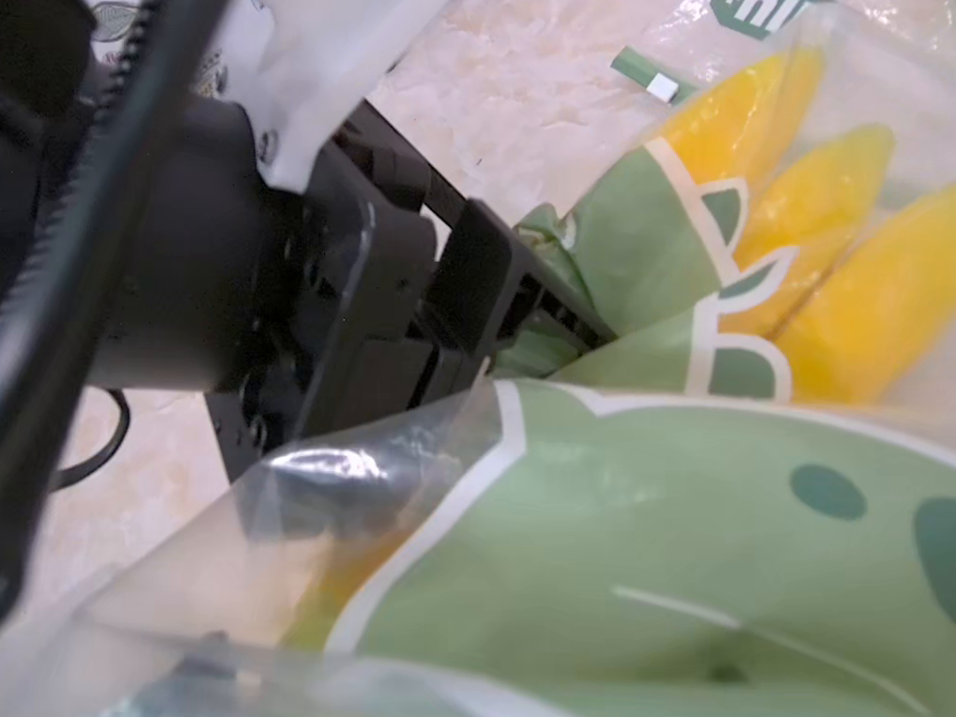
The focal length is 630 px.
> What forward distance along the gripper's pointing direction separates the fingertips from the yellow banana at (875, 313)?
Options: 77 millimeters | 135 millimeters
77 millimeters
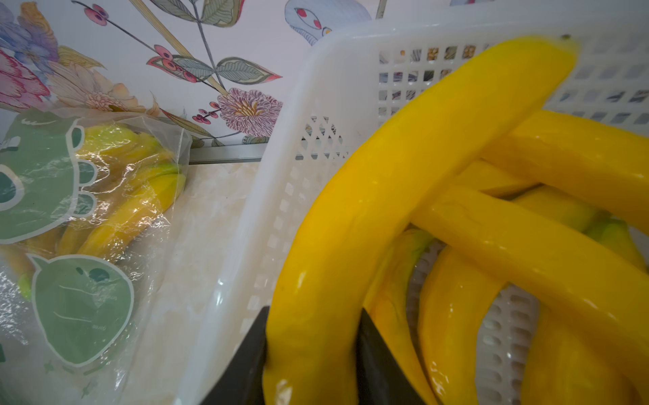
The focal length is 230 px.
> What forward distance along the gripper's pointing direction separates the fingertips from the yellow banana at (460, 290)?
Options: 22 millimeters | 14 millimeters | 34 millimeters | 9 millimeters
34 millimeters
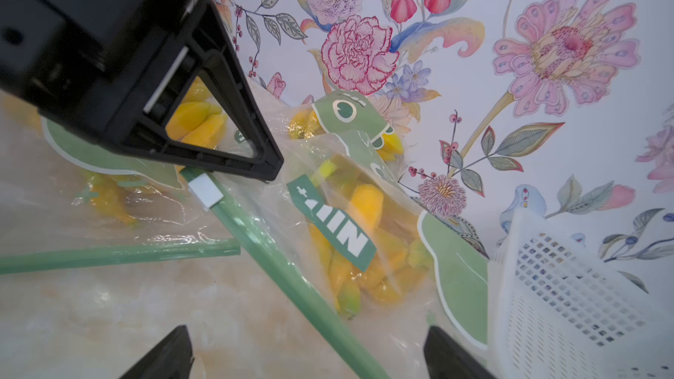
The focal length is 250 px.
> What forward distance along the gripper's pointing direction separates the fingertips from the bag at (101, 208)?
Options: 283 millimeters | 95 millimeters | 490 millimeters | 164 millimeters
164 millimeters
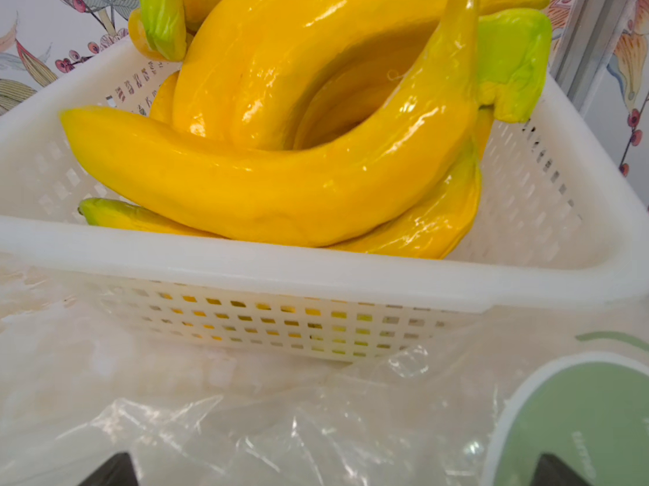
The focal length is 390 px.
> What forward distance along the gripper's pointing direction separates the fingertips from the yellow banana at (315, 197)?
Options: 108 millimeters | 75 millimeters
75 millimeters
